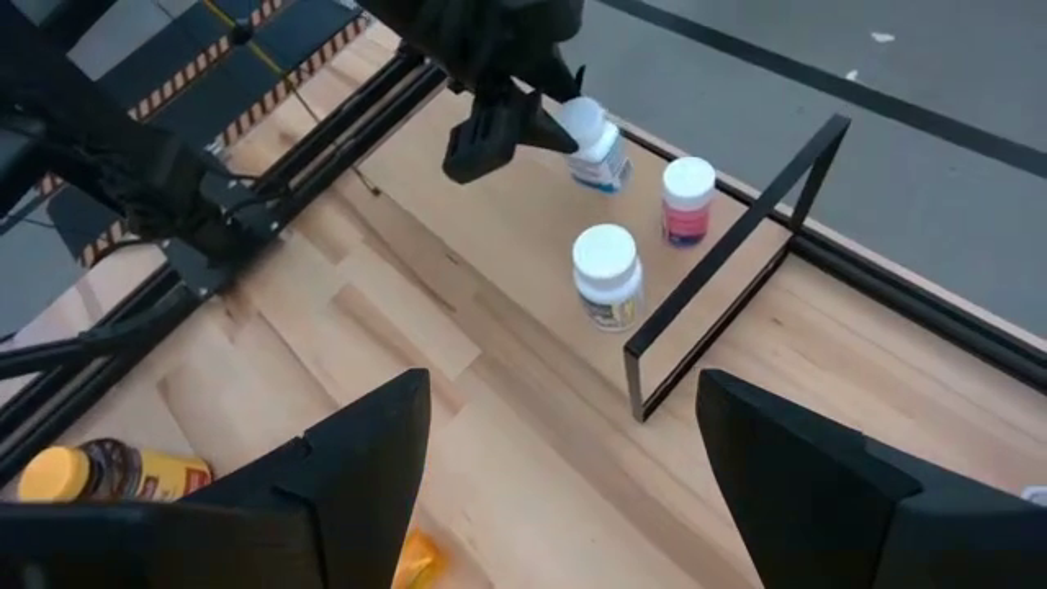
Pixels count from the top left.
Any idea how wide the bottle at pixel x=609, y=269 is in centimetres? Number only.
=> 4.8
